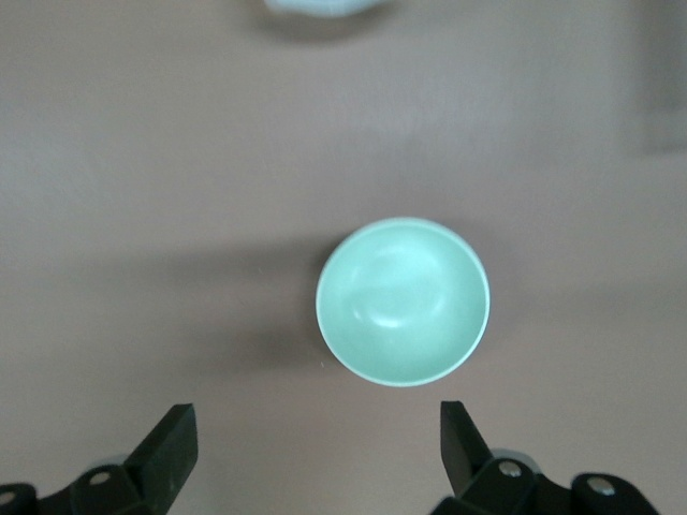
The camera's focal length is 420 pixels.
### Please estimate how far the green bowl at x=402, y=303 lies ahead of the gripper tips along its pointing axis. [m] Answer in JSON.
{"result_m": 0.201}

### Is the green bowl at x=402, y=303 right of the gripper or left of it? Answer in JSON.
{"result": "right"}

